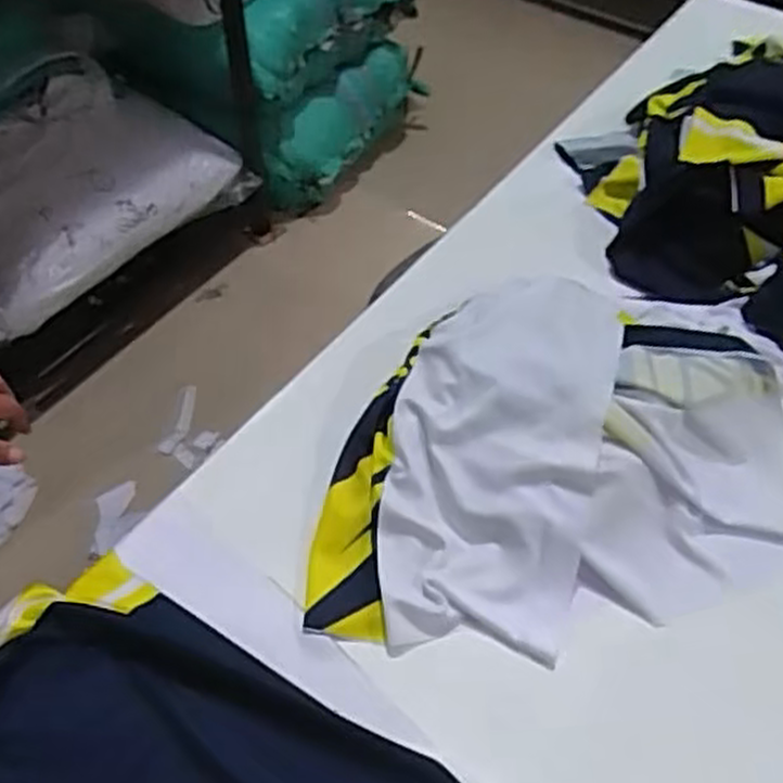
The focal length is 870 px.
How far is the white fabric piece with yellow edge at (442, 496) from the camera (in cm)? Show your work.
Edge pixels: (489, 291), (422, 643)
True span ≈ 26.4 cm
Apparent span = sqrt((489 - 422)^2 + (643 - 291)^2) = 358 px
Distance from the camera = focal length * true span / apparent span = 870 * 26.4 / 358 = 64.2 cm
